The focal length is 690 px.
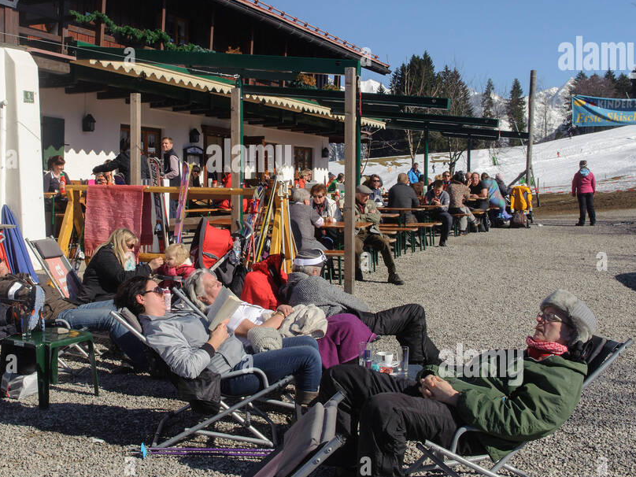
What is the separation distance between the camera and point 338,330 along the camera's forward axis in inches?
179

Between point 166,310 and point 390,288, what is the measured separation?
497 centimetres

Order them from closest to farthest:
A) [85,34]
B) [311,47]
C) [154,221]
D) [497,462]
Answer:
1. [497,462]
2. [154,221]
3. [85,34]
4. [311,47]

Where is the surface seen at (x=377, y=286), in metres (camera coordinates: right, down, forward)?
(0.78, 0.64, 9.41)

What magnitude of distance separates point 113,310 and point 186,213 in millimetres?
7823

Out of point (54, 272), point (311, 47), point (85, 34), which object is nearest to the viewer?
point (54, 272)

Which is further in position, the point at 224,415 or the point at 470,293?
the point at 470,293

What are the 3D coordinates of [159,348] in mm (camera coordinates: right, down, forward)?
(-911, 629, 3940)

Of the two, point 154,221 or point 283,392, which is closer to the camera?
point 283,392

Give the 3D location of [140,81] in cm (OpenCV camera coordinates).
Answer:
(-287, -254, 1086)

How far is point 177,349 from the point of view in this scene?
12.9 ft

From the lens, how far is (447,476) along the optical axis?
3.81 metres

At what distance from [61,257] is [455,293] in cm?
497

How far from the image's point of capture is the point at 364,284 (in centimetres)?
958

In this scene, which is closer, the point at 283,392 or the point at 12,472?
the point at 12,472

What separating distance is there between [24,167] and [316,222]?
422 centimetres

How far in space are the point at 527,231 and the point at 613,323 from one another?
963cm

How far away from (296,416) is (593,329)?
71.3 inches

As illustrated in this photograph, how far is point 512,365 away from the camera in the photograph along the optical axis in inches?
137

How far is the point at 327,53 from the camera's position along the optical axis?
22105mm

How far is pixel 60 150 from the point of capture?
11.4 m

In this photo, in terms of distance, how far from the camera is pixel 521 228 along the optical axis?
17732 mm

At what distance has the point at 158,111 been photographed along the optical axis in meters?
14.0
